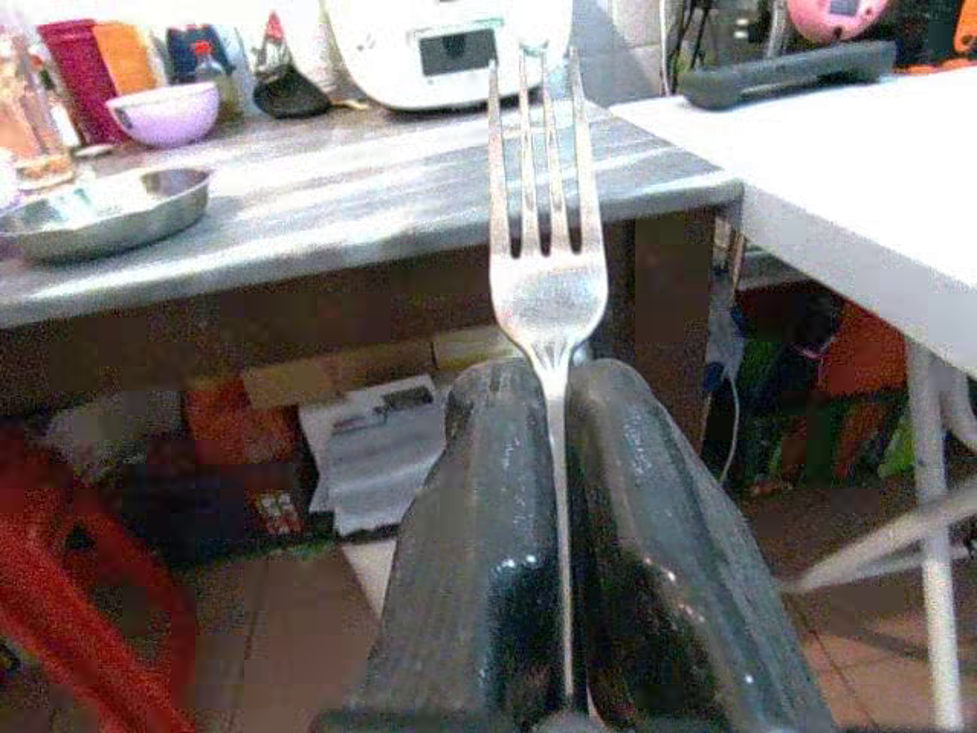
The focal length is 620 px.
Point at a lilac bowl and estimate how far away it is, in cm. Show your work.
Position in the image: (168, 115)
Endpoints: (120, 127), (217, 106)
Span in pixels = √((217 − 120)² + (127 − 106)²) = 99 px
True span ≈ 12.0 cm
Distance from the camera = focal length × true span / span in pixels = 620 × 12.0 / 99 = 75.2 cm
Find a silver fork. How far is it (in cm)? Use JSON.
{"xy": [547, 297], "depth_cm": 11.3}
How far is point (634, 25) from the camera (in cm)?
99.9
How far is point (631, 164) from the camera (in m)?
0.463
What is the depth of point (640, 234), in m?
0.433
